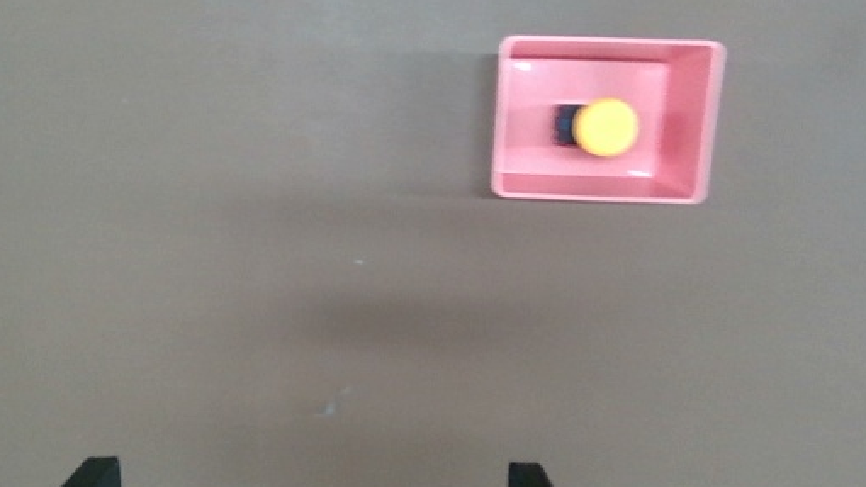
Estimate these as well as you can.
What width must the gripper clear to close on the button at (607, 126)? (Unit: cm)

approx. 4.4 centimeters

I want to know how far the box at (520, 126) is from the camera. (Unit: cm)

approx. 51.7 centimeters

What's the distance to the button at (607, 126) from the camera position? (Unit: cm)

approx. 43.7 centimeters

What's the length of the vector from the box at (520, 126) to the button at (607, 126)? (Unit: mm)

approx. 90 millimeters

